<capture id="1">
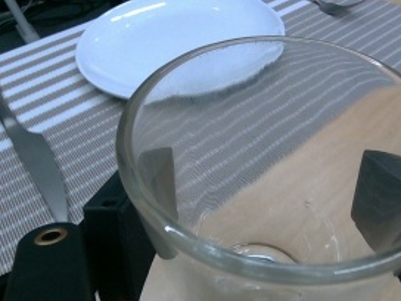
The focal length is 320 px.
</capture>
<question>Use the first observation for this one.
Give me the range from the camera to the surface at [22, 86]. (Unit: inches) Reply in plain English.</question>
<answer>I'd say 12.8 inches.</answer>
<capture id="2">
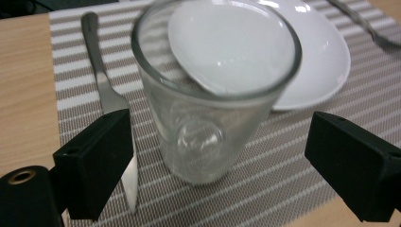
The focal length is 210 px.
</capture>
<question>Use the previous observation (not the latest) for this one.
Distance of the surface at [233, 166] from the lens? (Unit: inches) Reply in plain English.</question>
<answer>Somewhere near 5.6 inches.</answer>
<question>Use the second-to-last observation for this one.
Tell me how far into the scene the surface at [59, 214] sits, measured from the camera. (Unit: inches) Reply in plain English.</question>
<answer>I'd say 8.6 inches.</answer>
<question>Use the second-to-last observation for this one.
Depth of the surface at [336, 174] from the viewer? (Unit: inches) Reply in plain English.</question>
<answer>4.7 inches or so.</answer>
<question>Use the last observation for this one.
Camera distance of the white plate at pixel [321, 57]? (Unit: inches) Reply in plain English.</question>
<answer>9.1 inches or so.</answer>
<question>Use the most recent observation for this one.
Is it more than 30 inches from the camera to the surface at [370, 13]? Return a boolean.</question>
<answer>false</answer>
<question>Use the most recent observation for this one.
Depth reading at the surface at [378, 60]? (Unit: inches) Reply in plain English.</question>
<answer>Somewhere near 9.8 inches.</answer>
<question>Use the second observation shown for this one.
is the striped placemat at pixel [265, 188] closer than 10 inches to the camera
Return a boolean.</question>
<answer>true</answer>
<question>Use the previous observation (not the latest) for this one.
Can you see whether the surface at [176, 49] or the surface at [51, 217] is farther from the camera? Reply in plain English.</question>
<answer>It's the surface at [176, 49].</answer>
